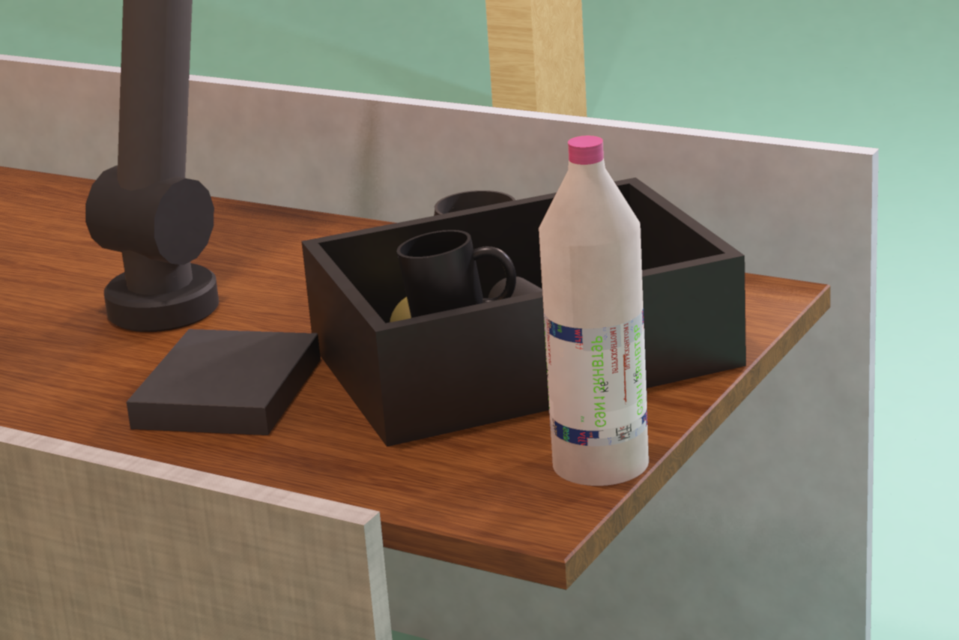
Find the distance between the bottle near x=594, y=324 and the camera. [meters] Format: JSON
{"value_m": 1.71}
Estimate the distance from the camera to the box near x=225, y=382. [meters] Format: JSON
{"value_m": 1.96}
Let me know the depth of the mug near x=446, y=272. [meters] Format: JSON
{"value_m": 1.88}
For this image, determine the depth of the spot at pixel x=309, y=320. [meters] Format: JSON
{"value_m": 2.16}
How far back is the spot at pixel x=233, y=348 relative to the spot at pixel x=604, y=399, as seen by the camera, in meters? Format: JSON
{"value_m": 0.29}
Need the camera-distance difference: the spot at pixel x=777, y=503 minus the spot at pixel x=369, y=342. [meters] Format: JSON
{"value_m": 0.58}
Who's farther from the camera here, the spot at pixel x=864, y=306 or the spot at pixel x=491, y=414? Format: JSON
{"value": "spot at pixel x=864, y=306"}
